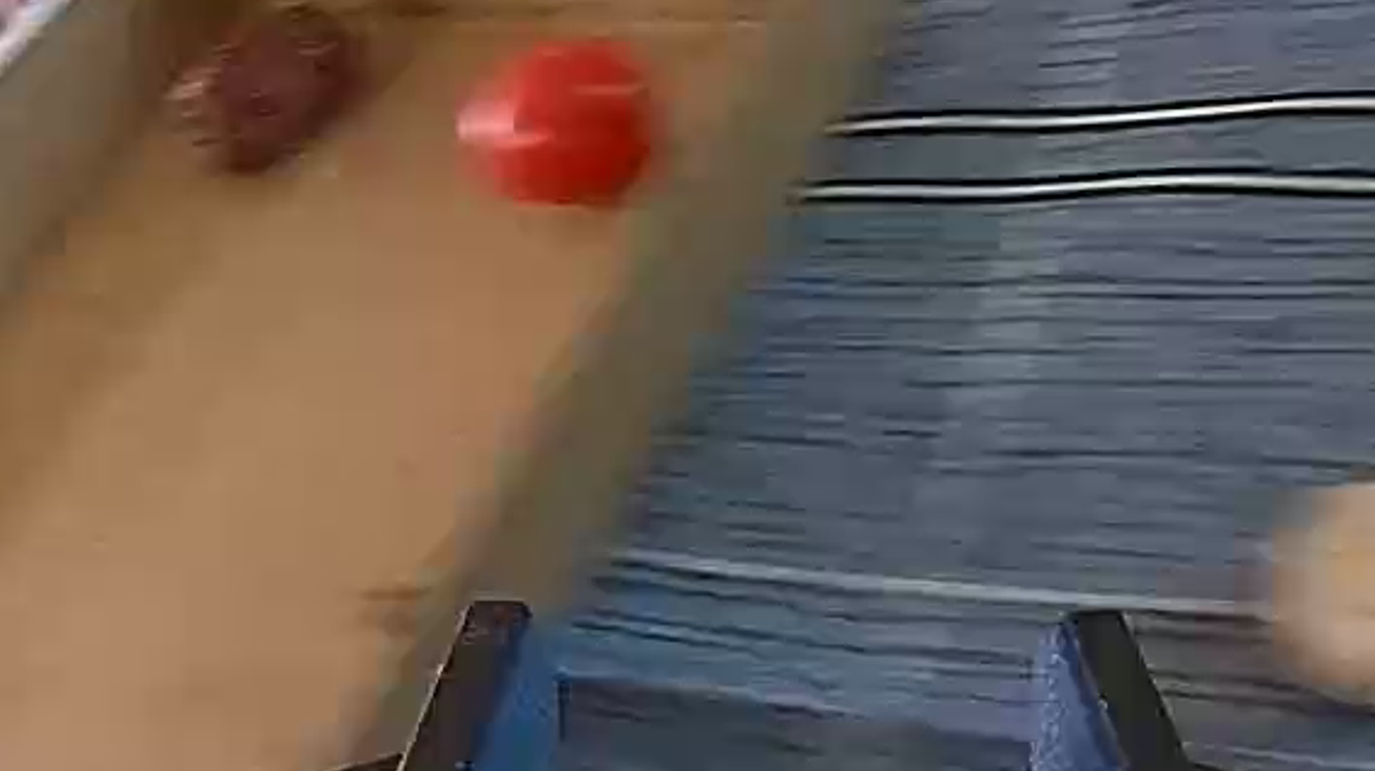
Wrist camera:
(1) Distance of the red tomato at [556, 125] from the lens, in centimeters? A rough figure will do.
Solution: 26 cm.
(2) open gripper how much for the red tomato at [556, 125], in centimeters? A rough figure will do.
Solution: 4 cm.
